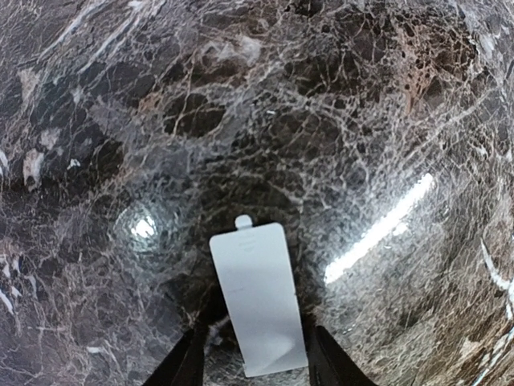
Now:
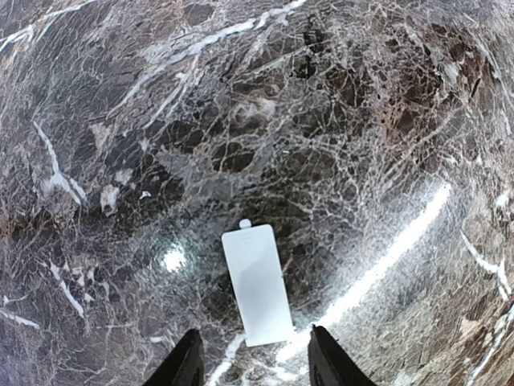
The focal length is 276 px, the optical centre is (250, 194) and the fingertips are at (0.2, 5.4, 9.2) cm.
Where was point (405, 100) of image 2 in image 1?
[435, 66]
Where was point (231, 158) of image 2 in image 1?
[191, 116]
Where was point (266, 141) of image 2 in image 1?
[243, 95]
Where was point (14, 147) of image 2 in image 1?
out of view
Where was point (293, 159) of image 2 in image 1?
[281, 124]
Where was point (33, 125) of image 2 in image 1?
out of view
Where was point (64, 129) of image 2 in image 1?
out of view
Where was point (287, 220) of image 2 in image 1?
[266, 212]
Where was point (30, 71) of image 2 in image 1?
out of view
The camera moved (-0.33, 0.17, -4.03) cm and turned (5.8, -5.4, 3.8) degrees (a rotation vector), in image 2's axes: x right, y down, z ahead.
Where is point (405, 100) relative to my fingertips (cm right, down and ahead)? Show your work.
Same point in image 1: (435, 66)
Lens distortion: too large to triangulate
Depth by eye ≈ 12.0 cm
Right of the camera ≈ 7.9 cm
Down from the camera ≈ -4.7 cm
Offset = (right, down, depth) - fingertips = (7.9, -4.7, 12.0) - (0.2, 5.4, 9.2) = (7.7, -10.1, 2.8) cm
Between the fingers? no
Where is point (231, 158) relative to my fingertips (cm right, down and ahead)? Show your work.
Same point in image 1: (191, 116)
Lens distortion: too large to triangulate
Depth by eye ≈ 12.8 cm
Right of the camera = (x - centre x) * depth / focal length = (231 - 250) * 12.8 / 276 = -0.9 cm
Down from the camera = (y - centre y) * depth / focal length = (158 - 194) * 12.8 / 276 = -1.7 cm
Offset = (right, down, depth) - fingertips = (-0.9, -1.7, 12.8) - (0.2, 5.4, 9.2) = (-1.1, -7.1, 3.6) cm
Between the fingers? no
